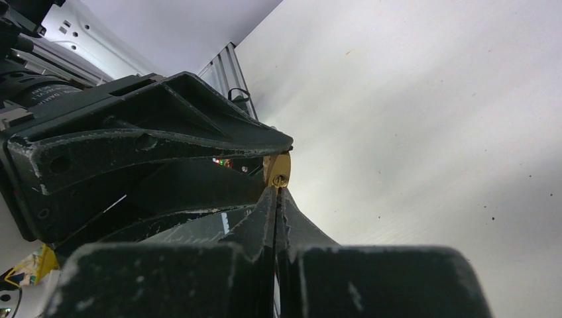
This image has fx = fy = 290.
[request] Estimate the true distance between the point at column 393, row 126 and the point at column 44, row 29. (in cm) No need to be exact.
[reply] I get 48cm.
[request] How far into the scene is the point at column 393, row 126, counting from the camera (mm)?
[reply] 379mm from the camera.
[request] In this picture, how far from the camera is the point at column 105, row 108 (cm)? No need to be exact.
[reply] The camera is 13cm from the point at column 105, row 108.
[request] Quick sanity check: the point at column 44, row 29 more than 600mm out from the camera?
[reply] no
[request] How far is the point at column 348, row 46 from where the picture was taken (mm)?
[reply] Approximately 481mm.
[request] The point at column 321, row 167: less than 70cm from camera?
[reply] yes
